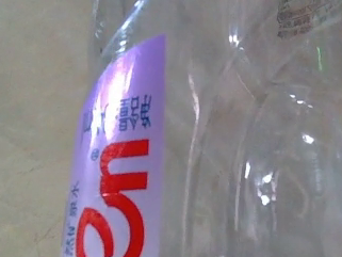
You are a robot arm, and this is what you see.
Q1. Depth estimate for the point at (258, 115), please. (in centimetres)
A1. 13.1 centimetres

Q2. What's the range from the camera to the point at (315, 56)? (in centimetres)
A2. 14.0 centimetres

Q3. Could you estimate how far the point at (327, 155) is from the camera? (in centimetres)
A3. 12.6 centimetres

Q4. Depth of the point at (324, 178) from the viewer? (in centimetres)
A4. 12.3 centimetres

Q5. The point at (18, 48): less than 20 centimetres from camera? True or false?
A5. True

Q6. Depth estimate for the point at (100, 19), please. (in centimetres)
A6. 14.5 centimetres

Q7. the depth at the point at (93, 0)? (in centimetres)
A7. 14.4 centimetres

